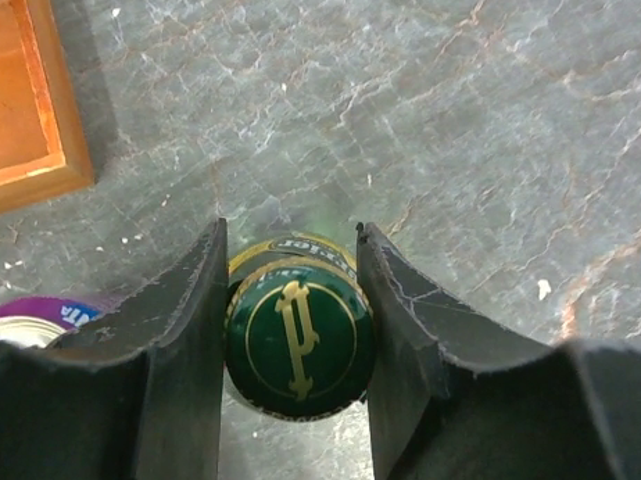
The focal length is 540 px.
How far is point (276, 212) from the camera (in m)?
0.296
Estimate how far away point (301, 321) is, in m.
0.095
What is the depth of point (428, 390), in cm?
6.3
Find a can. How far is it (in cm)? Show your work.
Location: (298, 323)
Edge pixels: (225, 327), (373, 327)
Apparent size = 373 - 225 = 148 px
Physical size ≈ 2.7 cm
Distance from the camera = focal length × physical size / apparent size = 540 × 2.7 / 148 = 9.9 cm
